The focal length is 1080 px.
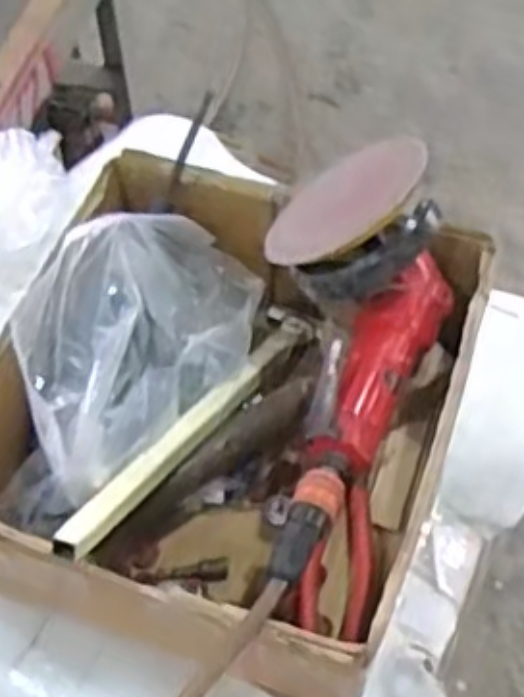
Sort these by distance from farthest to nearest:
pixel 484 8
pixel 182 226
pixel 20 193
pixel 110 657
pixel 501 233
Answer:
pixel 484 8
pixel 501 233
pixel 20 193
pixel 182 226
pixel 110 657

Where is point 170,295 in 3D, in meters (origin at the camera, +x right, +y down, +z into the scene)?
(-0.062, -0.036, 0.734)

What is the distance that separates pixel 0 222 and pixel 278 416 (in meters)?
0.285

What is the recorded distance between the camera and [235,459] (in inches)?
28.55

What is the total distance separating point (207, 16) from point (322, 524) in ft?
5.845

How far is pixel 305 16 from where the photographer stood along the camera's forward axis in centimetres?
220.4

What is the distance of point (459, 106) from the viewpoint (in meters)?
2.078

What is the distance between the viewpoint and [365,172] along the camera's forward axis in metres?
0.705

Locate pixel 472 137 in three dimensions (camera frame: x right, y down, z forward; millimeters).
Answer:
(389, -388, 2023)

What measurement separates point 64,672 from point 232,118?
152.1 cm

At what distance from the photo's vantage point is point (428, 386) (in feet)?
2.495

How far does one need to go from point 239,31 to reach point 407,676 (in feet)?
5.650

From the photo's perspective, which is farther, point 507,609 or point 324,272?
point 507,609

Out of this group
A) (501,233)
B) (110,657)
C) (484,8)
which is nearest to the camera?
(110,657)

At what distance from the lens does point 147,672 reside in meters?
0.643

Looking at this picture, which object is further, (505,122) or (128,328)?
(505,122)

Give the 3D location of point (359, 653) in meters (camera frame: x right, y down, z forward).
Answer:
(0.052, 0.164, 0.573)

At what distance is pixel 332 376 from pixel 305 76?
1.548 metres

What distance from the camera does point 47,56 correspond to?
109.4 centimetres

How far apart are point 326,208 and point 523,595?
0.911 metres

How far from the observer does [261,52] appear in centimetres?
214.2

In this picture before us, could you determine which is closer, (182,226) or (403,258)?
(403,258)

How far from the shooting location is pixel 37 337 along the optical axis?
680mm
